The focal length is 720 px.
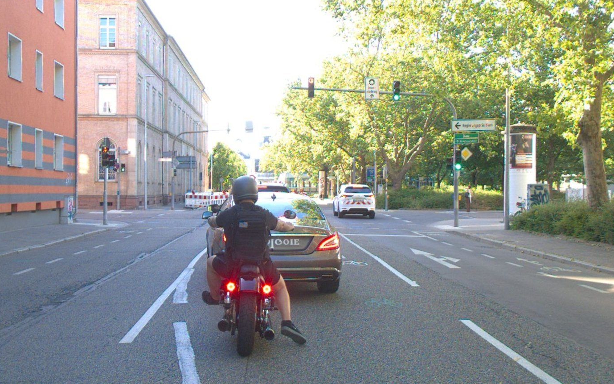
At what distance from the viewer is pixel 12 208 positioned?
76.9 feet

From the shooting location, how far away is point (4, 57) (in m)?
22.4

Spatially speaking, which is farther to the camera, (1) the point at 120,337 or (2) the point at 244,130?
(2) the point at 244,130

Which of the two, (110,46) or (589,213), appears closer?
(589,213)

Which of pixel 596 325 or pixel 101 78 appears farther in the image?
pixel 101 78

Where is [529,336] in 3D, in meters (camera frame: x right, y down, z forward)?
(2.37, 1.47, 7.76)

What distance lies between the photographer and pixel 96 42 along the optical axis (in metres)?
47.6

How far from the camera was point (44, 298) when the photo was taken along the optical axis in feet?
33.9

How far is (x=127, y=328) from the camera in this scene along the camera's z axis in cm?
793

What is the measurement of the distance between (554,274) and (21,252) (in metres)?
12.3

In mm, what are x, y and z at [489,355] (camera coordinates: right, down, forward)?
(1702, 1458, 6810)

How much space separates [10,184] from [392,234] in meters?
12.9

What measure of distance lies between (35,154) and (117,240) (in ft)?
21.3

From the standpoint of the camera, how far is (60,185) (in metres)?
28.5

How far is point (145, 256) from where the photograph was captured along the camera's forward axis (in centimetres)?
1655

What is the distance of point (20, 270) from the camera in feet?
45.1

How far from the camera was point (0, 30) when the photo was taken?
869 inches

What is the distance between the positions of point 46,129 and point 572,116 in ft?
60.4

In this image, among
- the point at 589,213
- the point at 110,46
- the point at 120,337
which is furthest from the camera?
the point at 110,46

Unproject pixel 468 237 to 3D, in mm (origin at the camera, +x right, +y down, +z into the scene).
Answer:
(5496, 1479, 24751)

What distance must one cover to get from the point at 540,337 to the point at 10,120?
64.9ft

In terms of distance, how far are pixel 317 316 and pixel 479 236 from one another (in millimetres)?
16562

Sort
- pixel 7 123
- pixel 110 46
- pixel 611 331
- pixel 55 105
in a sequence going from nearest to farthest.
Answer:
1. pixel 611 331
2. pixel 7 123
3. pixel 55 105
4. pixel 110 46
